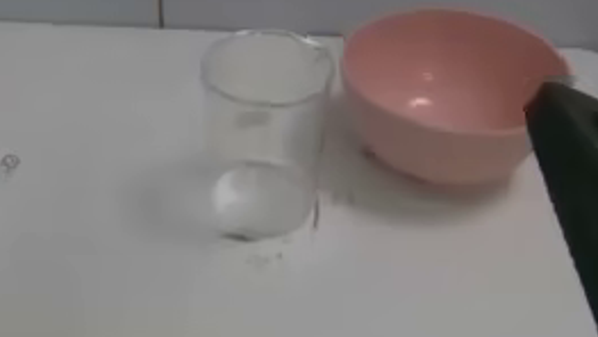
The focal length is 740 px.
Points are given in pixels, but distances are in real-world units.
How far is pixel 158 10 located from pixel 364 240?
29.5 centimetres

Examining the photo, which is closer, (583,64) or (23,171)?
(23,171)

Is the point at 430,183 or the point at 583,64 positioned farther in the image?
the point at 583,64

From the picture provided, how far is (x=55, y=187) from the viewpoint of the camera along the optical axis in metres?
0.480

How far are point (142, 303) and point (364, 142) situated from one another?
8.05 inches

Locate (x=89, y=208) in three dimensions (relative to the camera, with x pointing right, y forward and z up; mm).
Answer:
(-137, 470, -26)

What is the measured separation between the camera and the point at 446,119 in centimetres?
55.4

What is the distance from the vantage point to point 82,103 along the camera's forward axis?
55.0cm

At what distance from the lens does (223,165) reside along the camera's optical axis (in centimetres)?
47.2

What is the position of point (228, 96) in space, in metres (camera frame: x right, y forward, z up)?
(-0.041, 0.418, 0.041)

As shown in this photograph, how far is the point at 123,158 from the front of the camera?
0.507m

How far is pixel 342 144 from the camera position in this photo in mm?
536

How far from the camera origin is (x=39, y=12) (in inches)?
24.87

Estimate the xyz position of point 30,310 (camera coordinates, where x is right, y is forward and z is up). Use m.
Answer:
(-0.152, 0.406, -0.081)

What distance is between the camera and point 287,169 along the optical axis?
1.536 ft

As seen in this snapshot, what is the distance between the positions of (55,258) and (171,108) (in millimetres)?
163

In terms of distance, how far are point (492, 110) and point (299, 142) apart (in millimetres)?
168

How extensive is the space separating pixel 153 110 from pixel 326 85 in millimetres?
175

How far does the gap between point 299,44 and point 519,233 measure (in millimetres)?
181

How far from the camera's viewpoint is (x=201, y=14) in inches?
25.06
